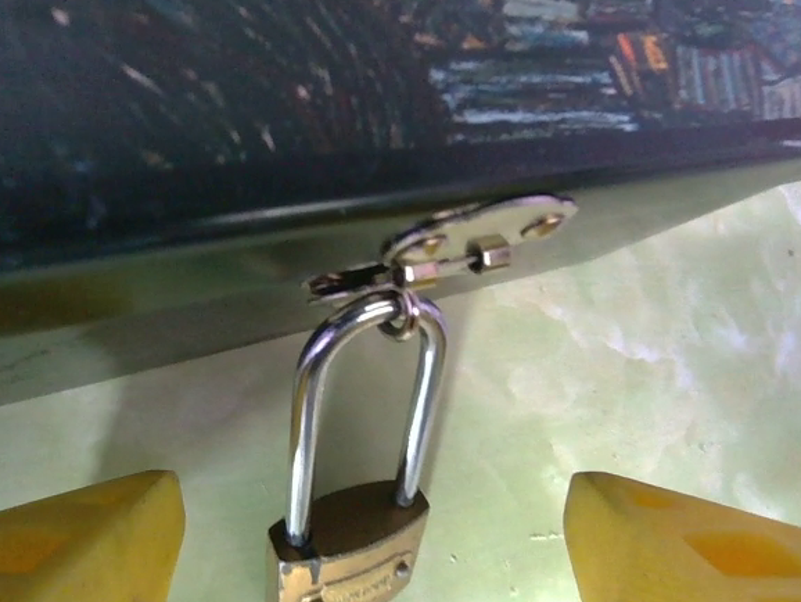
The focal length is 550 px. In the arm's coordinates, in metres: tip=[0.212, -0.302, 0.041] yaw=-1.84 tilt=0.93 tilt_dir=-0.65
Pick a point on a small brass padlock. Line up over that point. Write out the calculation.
Small brass padlock: pixel (347, 573)
Where the gripper would land: (314, 467)
Gap right in the image ≈ 0.000 m
Gap up in the image ≈ -0.018 m
Image right, in the arm's axes = (cos(yaw), sin(yaw)) = (cos(-1.84), sin(-1.84)) = (-0.266, -0.964)
Image up, in the arm's axes = (-sin(yaw), cos(yaw)) = (0.964, -0.266)
Move = gap right × image right + gap up × image up = 0.000 × (-0.266, -0.964) + (-0.018) × (0.964, -0.266) = (-0.017, 0.005) m
New position = tip + move = (0.212, -0.302) + (-0.017, 0.005) = (0.195, -0.297) m
Distance to move = √((-0.017)² + 0.005²) = 0.018 m
Lined up before moving (within 0.02 m)? 0.018 < 0.02, so yes
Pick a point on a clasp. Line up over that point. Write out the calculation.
Clasp: pixel (478, 235)
Where the gripper would land: (314, 467)
Gap right in the image ≈ -0.013 m, after correcting for the viewing angle (in raw pixels, the point is right of the landing spot)
Gap up in the image ≈ 0.020 m
Image right, in the arm's axes = (cos(yaw), sin(yaw)) = (cos(-1.84), sin(-1.84)) = (-0.266, -0.964)
Image up, in the arm's axes = (-sin(yaw), cos(yaw)) = (0.964, -0.266)
Move = gap right × image right + gap up × image up = -0.013 × (-0.266, -0.964) + 0.020 × (0.964, -0.266) = (0.023, 0.007) m
New position = tip + move = (0.212, -0.302) + (0.023, 0.007) = (0.235, -0.295) m
Distance to move = √(0.023² + 0.007²) = 0.024 m
Lined up before moving (within 0.02 m)? 0.024 ≥ 0.02, so no
